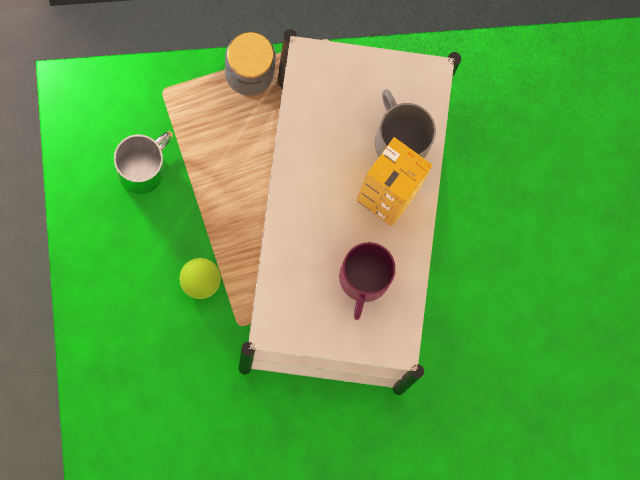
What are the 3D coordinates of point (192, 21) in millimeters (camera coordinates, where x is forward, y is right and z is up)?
(4217, -274, 469)

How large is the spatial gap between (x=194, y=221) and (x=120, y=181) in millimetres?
146

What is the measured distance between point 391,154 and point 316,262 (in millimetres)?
273

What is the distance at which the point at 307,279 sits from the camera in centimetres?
310.5

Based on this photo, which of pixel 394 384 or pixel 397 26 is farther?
pixel 397 26

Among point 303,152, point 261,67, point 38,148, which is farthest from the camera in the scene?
point 38,148

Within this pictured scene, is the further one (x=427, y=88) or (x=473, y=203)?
(x=473, y=203)

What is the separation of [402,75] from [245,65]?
31.2 cm

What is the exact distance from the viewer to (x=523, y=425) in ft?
11.13

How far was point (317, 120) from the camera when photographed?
10.329 feet

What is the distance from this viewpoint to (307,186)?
3130 mm

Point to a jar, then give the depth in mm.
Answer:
(250,63), 3339 mm

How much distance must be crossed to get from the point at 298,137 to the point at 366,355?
1.199 ft

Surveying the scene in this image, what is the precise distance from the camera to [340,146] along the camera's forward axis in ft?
10.31

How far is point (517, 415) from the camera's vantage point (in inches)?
133.72

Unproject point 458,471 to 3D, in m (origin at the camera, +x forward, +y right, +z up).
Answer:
(3.375, 0.238, -0.398)

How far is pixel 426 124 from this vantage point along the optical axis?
3.12m

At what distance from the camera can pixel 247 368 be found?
3281 mm
